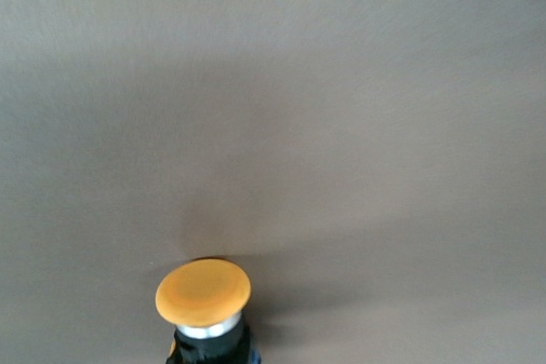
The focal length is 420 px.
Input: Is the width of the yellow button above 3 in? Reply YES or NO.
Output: NO
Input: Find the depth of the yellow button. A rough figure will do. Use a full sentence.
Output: The yellow button lies at roughly 7 in from the camera.
